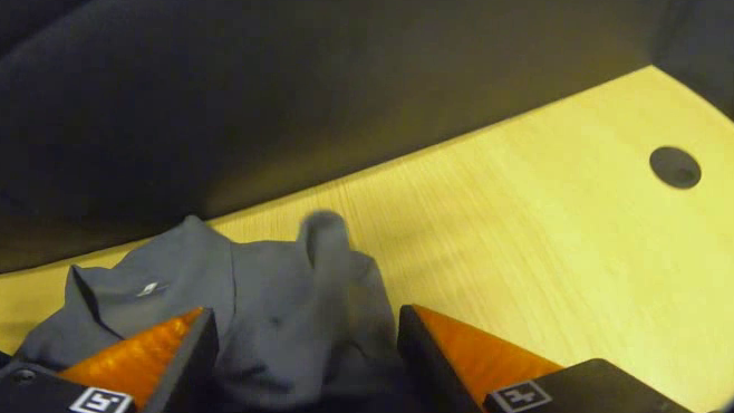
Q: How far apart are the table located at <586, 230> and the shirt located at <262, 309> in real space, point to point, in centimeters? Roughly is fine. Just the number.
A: 24
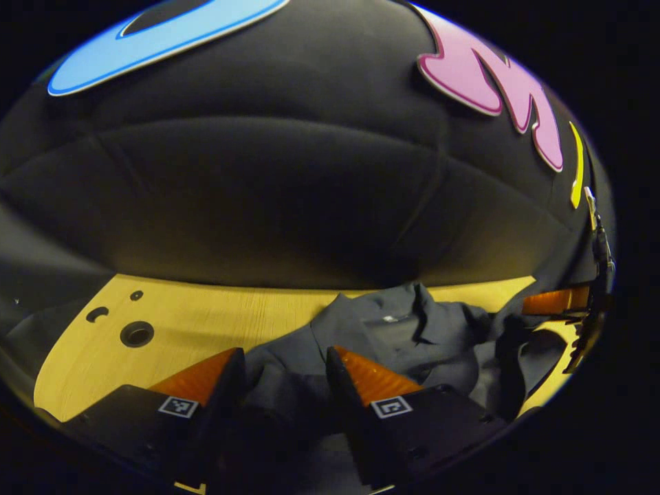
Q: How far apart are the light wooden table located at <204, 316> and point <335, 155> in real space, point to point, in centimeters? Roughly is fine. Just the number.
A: 27
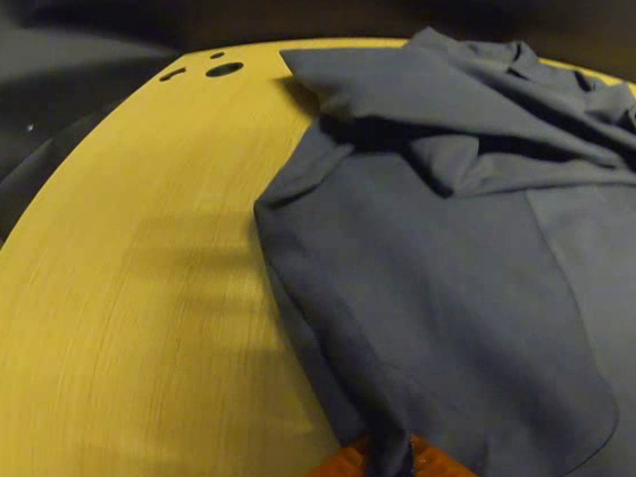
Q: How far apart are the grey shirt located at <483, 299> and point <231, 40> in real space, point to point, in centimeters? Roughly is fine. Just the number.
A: 59
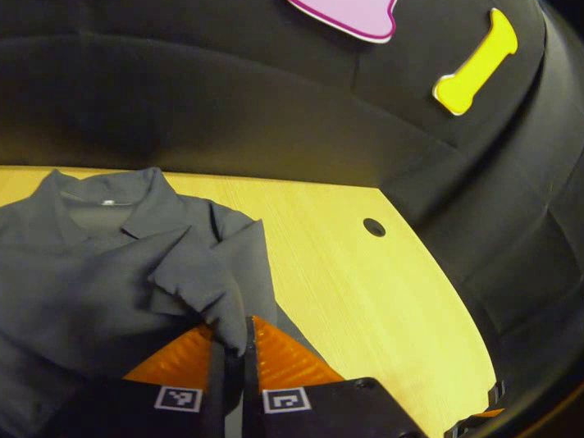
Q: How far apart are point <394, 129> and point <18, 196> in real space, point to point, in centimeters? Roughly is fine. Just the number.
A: 56
